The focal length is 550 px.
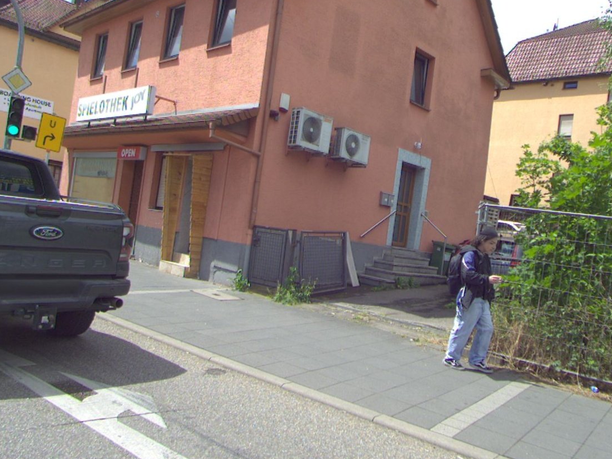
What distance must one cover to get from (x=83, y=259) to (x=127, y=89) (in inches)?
456

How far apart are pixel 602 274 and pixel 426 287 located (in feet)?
21.9

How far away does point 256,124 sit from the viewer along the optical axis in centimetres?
1068

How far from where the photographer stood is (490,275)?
6.09 m

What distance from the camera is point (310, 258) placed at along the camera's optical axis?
11833 millimetres

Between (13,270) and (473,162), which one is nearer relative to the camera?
(13,270)

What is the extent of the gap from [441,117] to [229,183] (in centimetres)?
673

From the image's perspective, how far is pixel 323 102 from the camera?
1181 centimetres

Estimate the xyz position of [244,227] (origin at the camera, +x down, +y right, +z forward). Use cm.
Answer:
(-3, -117, 1068)

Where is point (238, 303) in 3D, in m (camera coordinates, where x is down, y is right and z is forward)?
(1.16, -1.09, 9.05)

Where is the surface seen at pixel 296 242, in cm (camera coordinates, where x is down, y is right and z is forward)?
(24, -17, 1024)

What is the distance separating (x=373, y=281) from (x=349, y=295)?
1563 millimetres

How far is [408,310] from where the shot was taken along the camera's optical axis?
10.2 m

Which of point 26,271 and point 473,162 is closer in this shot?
point 26,271

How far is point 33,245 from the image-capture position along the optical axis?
4.22 meters

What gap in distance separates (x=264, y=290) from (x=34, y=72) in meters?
22.5

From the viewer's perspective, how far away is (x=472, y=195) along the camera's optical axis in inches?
634

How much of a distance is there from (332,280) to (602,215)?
256 inches

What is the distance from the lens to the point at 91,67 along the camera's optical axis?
56.0 ft

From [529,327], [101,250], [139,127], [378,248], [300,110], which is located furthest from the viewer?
[378,248]

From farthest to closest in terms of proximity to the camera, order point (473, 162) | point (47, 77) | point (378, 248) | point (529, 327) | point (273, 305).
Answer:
1. point (47, 77)
2. point (473, 162)
3. point (378, 248)
4. point (273, 305)
5. point (529, 327)

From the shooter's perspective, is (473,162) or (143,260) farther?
(473,162)

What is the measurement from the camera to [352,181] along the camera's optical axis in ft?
41.2
